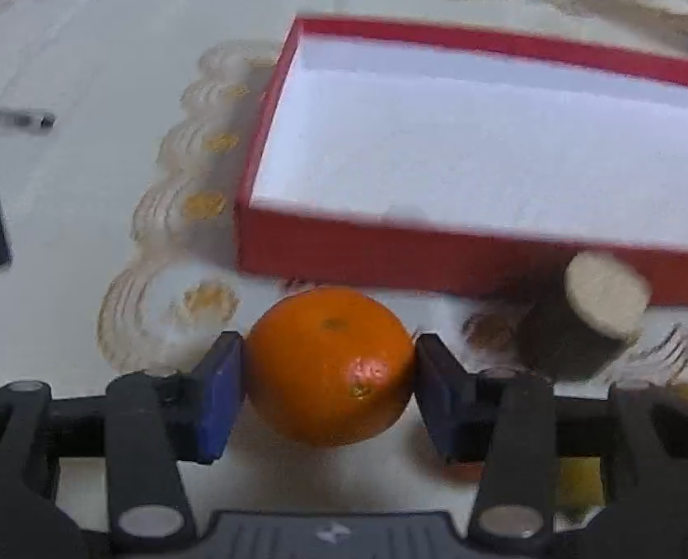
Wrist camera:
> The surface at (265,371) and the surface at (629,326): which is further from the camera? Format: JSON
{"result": "surface at (629,326)"}
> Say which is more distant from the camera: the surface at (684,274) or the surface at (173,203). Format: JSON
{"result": "surface at (173,203)"}
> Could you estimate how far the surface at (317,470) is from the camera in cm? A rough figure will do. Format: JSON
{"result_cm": 17}
